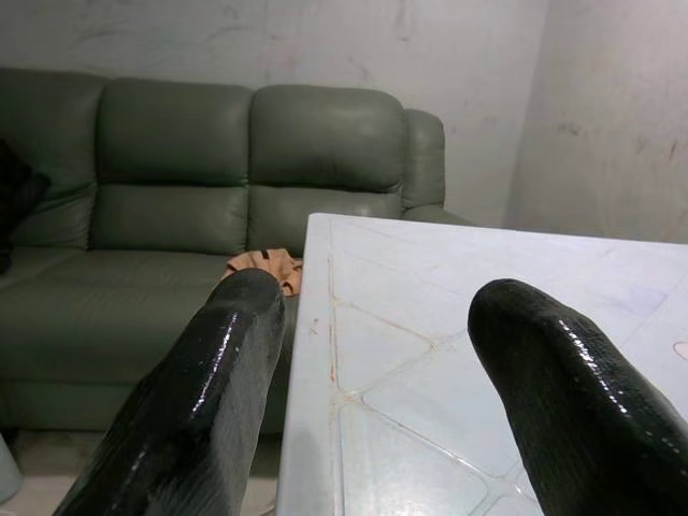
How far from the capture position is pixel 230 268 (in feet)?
3.802

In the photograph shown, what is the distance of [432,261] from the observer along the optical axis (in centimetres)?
61.8

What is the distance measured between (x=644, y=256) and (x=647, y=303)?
30.7 cm

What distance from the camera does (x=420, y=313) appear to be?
1.508ft

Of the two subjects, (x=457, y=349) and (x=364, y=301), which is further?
(x=364, y=301)

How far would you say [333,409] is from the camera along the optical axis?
307 millimetres

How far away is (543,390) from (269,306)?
5.1cm

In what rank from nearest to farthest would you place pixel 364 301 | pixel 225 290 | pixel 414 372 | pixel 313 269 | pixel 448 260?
pixel 225 290 < pixel 414 372 < pixel 364 301 < pixel 313 269 < pixel 448 260

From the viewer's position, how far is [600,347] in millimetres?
69

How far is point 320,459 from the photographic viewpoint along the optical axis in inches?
10.39

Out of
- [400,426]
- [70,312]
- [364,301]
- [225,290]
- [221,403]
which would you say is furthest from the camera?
[70,312]

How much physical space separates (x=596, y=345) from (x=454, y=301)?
0.434 meters

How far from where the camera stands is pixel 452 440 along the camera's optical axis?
0.288m

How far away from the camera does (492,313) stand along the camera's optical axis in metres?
0.091

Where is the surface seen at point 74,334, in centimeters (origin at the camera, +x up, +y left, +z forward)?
(-16.9, 59.0, 95.2)

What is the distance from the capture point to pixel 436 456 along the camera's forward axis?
0.274 m

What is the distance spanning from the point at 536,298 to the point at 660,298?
60.4cm

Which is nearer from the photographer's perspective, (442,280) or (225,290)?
(225,290)

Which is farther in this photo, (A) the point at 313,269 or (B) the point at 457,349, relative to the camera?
(A) the point at 313,269

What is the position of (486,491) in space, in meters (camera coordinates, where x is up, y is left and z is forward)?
(-0.135, -0.080, 0.251)

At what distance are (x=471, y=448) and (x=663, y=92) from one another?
1.201m

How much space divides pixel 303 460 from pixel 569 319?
226 millimetres

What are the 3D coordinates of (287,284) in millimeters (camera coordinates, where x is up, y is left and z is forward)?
(-71, 153, 1140)
